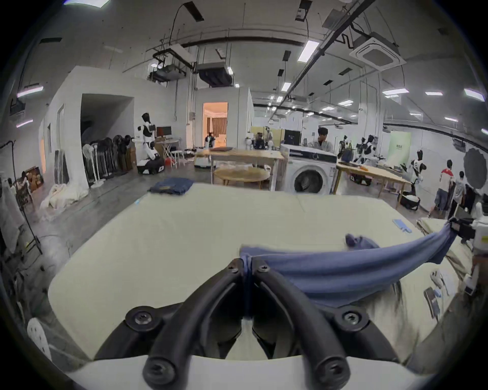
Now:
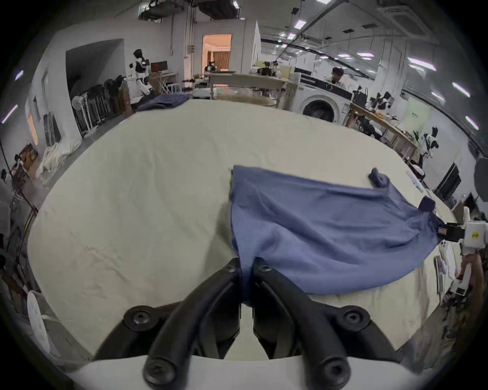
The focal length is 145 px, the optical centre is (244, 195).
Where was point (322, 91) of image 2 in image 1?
[310, 160]
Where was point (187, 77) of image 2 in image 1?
[189, 144]
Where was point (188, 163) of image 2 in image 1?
[202, 262]
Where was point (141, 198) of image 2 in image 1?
[170, 289]
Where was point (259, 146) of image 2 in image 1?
[255, 242]
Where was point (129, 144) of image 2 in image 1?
[148, 234]
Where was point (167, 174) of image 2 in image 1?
[187, 271]
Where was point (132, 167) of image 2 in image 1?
[156, 260]
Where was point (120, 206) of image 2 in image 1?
[153, 293]
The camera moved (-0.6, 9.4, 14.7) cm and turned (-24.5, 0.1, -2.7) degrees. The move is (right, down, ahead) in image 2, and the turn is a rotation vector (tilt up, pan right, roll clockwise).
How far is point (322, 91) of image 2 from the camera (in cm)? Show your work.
Match in image 1: (310, 160)
Lens distortion: too large to triangulate
Depth by eye ≈ 101.1 cm
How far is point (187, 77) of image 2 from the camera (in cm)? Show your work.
Match in image 1: (189, 144)
Lens distortion: too large to triangulate
Depth by eye ≈ 410.5 cm
